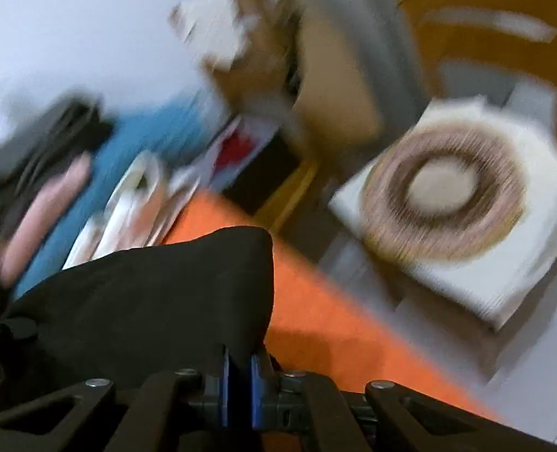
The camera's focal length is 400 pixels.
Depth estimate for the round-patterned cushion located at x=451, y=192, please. 72.7 cm
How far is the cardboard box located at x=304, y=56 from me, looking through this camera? 79.6 cm
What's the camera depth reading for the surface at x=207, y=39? 103.8 cm
